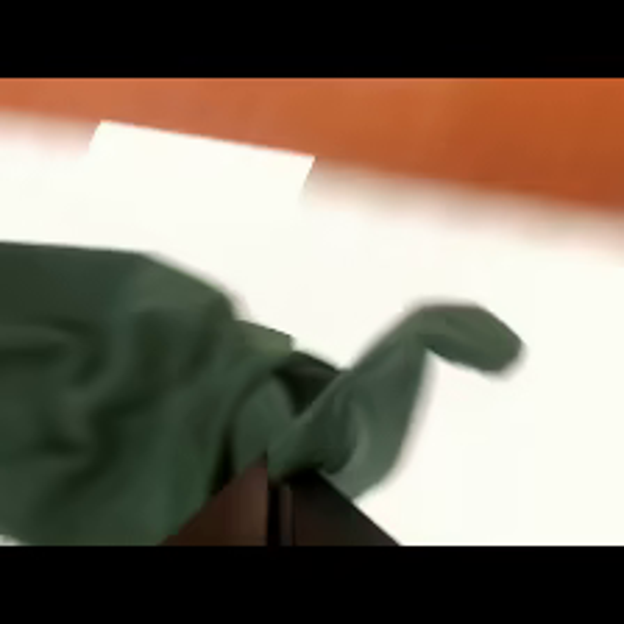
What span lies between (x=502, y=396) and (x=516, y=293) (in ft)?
0.352

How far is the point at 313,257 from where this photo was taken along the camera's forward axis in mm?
699

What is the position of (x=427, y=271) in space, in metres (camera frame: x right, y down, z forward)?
(0.165, -0.079, 0.671)

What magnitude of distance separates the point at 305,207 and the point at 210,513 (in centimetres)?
60.3

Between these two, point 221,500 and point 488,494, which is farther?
point 488,494

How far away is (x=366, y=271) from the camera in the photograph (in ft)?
2.251

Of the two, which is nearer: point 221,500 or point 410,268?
point 221,500

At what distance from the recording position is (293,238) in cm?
70.9

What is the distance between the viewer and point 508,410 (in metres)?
0.604

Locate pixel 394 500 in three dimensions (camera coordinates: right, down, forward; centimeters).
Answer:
(11.6, 14.4, 60.1)

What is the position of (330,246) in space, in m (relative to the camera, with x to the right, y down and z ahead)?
(0.065, -0.110, 0.702)

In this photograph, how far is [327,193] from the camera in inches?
28.19

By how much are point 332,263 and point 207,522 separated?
0.575 m

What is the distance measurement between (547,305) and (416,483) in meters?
0.217

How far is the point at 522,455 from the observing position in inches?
23.13

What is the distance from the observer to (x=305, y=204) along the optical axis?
0.716 meters

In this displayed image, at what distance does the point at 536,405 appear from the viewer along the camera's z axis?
1.969ft

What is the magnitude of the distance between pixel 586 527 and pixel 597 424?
0.305 ft

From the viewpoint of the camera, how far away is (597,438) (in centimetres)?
57.8

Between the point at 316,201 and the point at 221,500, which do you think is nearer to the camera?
the point at 221,500

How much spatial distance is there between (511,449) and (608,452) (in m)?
0.081
